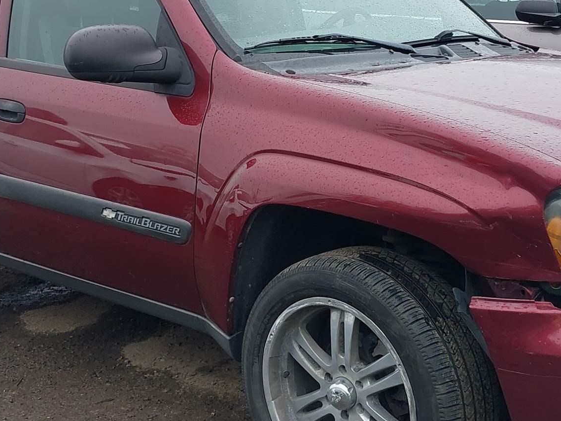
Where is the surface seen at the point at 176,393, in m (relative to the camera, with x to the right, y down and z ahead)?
(-0.41, 0.73, 3.89)

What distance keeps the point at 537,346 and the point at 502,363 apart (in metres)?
0.11

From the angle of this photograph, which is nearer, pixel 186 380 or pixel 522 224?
pixel 522 224

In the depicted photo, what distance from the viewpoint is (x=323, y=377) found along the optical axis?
292 cm

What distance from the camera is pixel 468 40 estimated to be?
3.82m

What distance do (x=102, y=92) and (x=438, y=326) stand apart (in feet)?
4.99

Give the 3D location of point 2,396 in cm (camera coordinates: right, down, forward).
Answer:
(-111, 74, 392)

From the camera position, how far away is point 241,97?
3.05m

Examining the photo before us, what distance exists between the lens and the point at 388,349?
271 centimetres

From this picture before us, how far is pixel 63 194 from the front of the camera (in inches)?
140

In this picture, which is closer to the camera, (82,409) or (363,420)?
(363,420)

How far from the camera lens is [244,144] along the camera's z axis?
299cm

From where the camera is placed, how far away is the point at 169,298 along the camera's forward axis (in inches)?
133

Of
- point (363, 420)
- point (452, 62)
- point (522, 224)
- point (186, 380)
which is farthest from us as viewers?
point (186, 380)

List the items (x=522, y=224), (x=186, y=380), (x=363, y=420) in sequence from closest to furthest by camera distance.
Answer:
(x=522, y=224), (x=363, y=420), (x=186, y=380)

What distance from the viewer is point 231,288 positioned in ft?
10.2

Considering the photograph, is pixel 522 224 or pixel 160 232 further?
pixel 160 232

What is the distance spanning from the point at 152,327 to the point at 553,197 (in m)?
2.60

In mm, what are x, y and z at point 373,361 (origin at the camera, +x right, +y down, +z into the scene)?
(278, 447, 2866)

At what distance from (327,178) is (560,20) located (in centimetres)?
341

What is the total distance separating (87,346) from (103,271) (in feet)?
3.08

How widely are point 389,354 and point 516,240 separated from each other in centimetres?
54

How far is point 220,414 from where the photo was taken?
3680 millimetres
